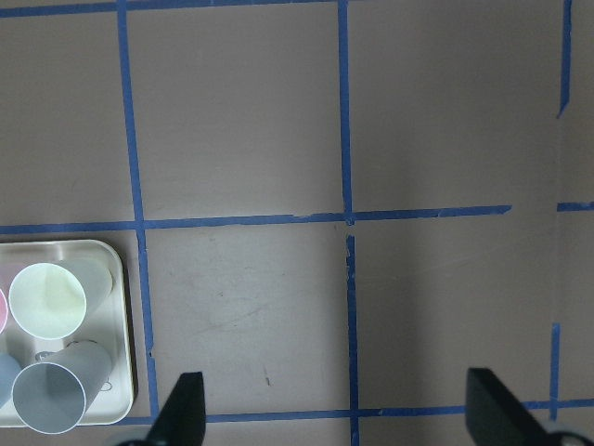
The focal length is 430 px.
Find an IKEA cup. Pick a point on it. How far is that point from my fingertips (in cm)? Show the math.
Where the fingertips would meet: pixel (332, 378), depth: about 16.0 cm
IKEA cup: pixel (54, 390), depth: about 45.8 cm
Ahead = object depth - fingertip depth = 45.8 - 16.0 = 29.8 cm
Right of the fingertips: about -27.6 cm
Down from the fingertips: about 12.2 cm
Distance = sqrt(ahead^2 + right^2 + down^2) = sqrt(29.8^2 + (-27.6)^2 + 12.2^2) = 42.4 cm
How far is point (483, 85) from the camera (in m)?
0.473
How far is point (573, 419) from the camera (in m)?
0.521
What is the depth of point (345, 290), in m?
0.501
